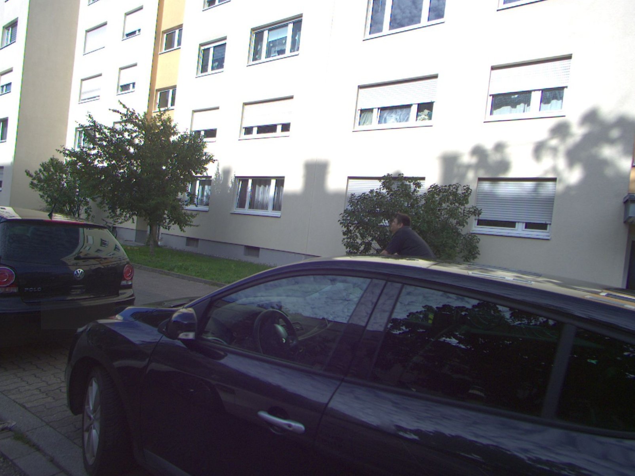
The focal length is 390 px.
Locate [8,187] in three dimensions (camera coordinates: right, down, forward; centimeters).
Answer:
(-1731, -270, 2124)

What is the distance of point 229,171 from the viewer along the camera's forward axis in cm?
1530

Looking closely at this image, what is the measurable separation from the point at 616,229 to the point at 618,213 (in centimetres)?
33

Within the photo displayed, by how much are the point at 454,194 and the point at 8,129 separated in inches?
973

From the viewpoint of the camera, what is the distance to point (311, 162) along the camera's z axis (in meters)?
13.1

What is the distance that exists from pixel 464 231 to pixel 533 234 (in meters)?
1.56

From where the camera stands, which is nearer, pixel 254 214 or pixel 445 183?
pixel 445 183

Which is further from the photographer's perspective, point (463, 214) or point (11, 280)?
point (463, 214)

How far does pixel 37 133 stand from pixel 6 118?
7.34ft

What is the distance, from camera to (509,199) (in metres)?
9.97

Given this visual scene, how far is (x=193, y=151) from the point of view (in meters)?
12.1

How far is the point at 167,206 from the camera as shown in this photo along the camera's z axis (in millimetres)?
11497

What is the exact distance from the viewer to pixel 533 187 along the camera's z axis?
31.8 ft

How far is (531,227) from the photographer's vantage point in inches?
394

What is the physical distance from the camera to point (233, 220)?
15.0m

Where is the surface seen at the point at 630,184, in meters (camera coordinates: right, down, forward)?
(6.61, -1.09, 8.65)

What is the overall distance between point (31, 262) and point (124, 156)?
9.29m

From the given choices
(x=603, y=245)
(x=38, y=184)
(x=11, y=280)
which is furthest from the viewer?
(x=38, y=184)

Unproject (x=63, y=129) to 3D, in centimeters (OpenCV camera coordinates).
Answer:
(-1529, -628, 2302)

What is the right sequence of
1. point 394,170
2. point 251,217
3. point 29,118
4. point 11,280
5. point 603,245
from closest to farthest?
1. point 11,280
2. point 603,245
3. point 394,170
4. point 251,217
5. point 29,118

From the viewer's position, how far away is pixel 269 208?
1427cm

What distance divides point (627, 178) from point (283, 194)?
9.27m
